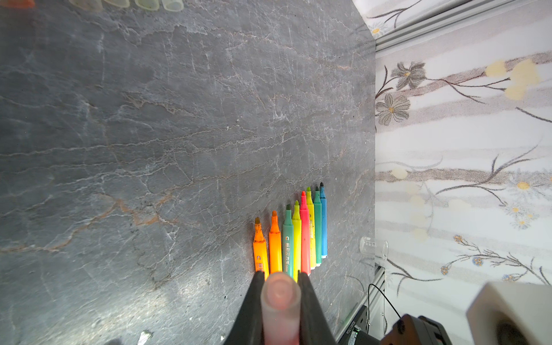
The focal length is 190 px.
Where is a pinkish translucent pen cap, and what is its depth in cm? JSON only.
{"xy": [280, 292], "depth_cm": 7.3}
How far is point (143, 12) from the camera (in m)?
0.145
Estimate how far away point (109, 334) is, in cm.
13.2
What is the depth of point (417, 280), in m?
0.622
